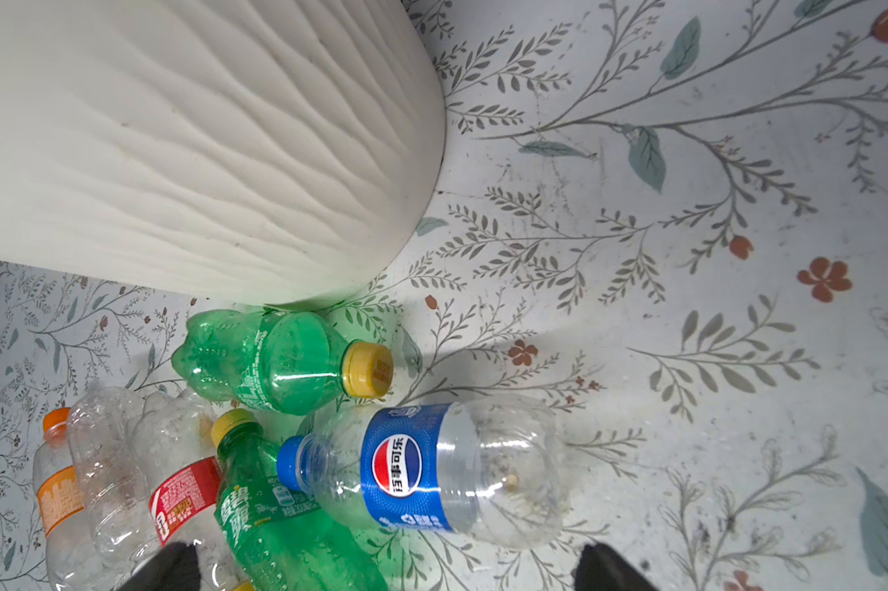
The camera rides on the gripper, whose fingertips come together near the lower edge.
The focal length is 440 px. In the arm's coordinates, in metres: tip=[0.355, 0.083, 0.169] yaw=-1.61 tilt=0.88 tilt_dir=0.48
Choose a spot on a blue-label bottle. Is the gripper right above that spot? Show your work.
Blue-label bottle: pixel (436, 470)
Going straight down, the gripper lands at: (510, 507)
Error right in the picture ~ -0.032 m
Error up in the picture ~ 0.013 m
Picture right, in the arm's axes = (cos(yaw), sin(yaw)) = (cos(-1.61), sin(-1.61)) = (-0.039, -0.999)
Picture up, in the arm's axes = (-sin(yaw), cos(yaw)) = (0.999, -0.039)
Move = error right * picture right + error up * picture up = -0.032 * (-0.039, -0.999) + 0.013 * (0.999, -0.039) = (0.014, 0.031) m
New position = tip + move = (0.355, 0.083) + (0.014, 0.031) = (0.369, 0.114) m
Distance to move = sqrt(0.014**2 + 0.031**2) = 0.034 m
Lined up (within 0.02 m)? 0.034 >= 0.02, so no
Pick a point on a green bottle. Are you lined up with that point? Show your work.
Green bottle: pixel (285, 359)
Going straight down, the gripper lands at: (510, 507)
Error right in the picture ~ -0.128 m
Error up in the picture ~ 0.068 m
Picture right, in the arm's axes = (cos(yaw), sin(yaw)) = (cos(-1.61), sin(-1.61)) = (-0.039, -0.999)
Picture up, in the arm's axes = (-sin(yaw), cos(yaw)) = (0.999, -0.039)
Move = error right * picture right + error up * picture up = -0.128 * (-0.039, -0.999) + 0.068 * (0.999, -0.039) = (0.073, 0.125) m
New position = tip + move = (0.355, 0.083) + (0.073, 0.125) = (0.428, 0.208) m
Distance to move = sqrt(0.073**2 + 0.125**2) = 0.145 m
Lined up (within 0.02 m)? 0.145 >= 0.02, so no
